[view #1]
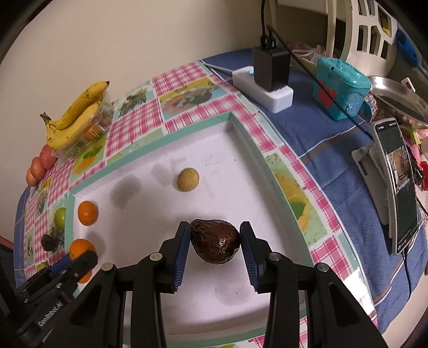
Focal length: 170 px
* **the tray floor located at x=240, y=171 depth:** 18.2 cm
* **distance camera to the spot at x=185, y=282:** 14.1 cm
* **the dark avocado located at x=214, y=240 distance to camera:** 10.5 cm
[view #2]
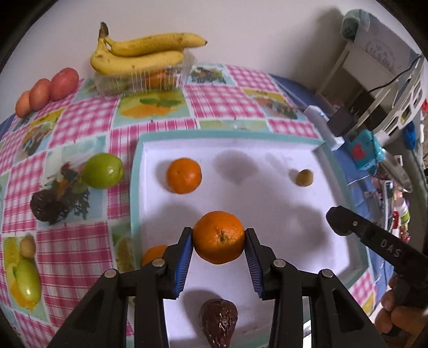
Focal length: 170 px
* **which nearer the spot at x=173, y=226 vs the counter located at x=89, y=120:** The spot at x=173, y=226
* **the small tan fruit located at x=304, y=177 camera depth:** 20.0 cm
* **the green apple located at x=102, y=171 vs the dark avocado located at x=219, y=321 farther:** The green apple
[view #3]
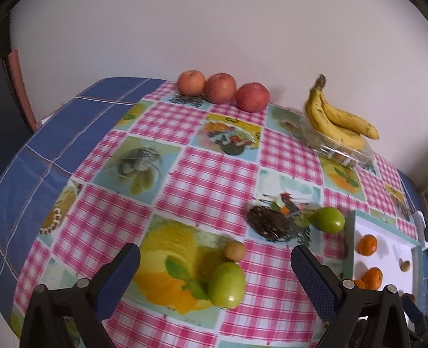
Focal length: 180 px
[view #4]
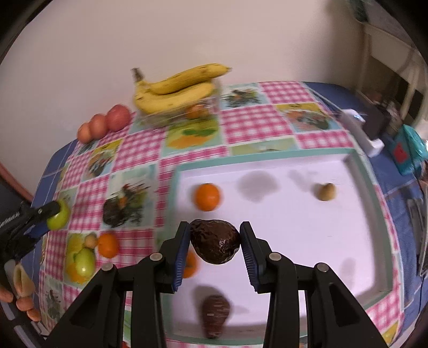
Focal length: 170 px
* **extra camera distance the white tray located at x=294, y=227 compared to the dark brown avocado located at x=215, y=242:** 7.4 cm
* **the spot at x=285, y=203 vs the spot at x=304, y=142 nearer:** The spot at x=285, y=203
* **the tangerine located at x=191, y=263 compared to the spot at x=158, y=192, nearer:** The tangerine located at x=191, y=263
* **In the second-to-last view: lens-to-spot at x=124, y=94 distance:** 41.5 cm
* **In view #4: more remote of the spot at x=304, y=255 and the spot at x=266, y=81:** The spot at x=266, y=81
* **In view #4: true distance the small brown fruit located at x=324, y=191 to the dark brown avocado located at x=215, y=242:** 16.6 cm
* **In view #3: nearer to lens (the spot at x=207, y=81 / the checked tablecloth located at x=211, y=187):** The checked tablecloth located at x=211, y=187
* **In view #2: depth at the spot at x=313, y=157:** 24.7 cm
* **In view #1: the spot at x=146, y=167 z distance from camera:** 21.3 cm
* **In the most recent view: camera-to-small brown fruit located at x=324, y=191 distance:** 18.1 cm
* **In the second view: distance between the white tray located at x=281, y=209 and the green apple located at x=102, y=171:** 20.1 cm
